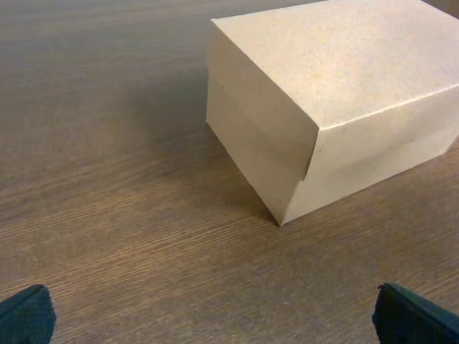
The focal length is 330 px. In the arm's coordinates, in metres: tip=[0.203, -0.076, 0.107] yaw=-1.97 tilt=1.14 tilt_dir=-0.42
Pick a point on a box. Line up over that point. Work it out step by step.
Box: pixel (354, 81)
Spot straight below the gripper: below the image
Gap right in the image ≈ 0.086 m
Gap up in the image ≈ 0.146 m
Image right, in the arm's axes = (cos(yaw), sin(yaw)) = (cos(-1.97), sin(-1.97)) = (-0.389, -0.921)
Image up, in the arm's axes = (-sin(yaw), cos(yaw)) = (0.921, -0.389)
Move = gap right × image right + gap up × image up = 0.086 × (-0.389, -0.921) + 0.146 × (0.921, -0.389) = (0.101, -0.136) m
New position = tip + move = (0.203, -0.076) + (0.101, -0.136) = (0.304, -0.212) m
Length of the move = √(0.101² + (-0.136)²) = 0.169 m
Lined up before moving (within 0.02 m)? 0.169 ≥ 0.02, so no
